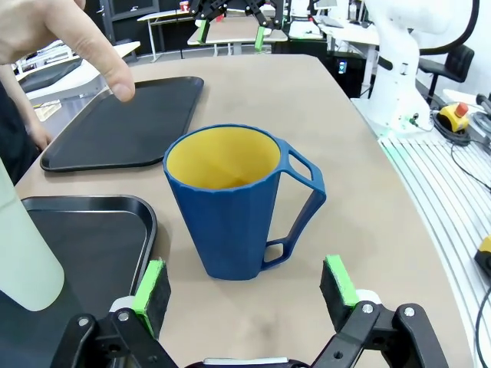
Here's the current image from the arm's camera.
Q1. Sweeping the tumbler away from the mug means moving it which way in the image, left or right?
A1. left

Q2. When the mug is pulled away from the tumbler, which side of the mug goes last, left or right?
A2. left

